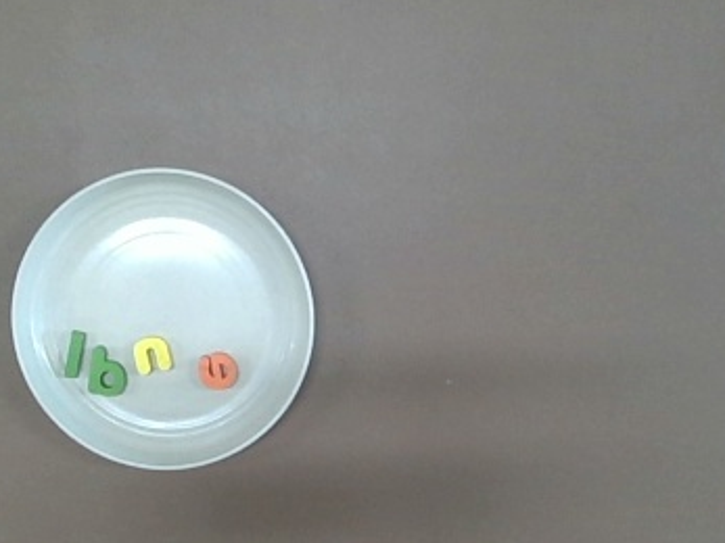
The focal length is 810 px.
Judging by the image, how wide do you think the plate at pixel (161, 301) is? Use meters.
~0.199 m.

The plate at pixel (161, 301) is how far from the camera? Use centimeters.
~54.9 cm.

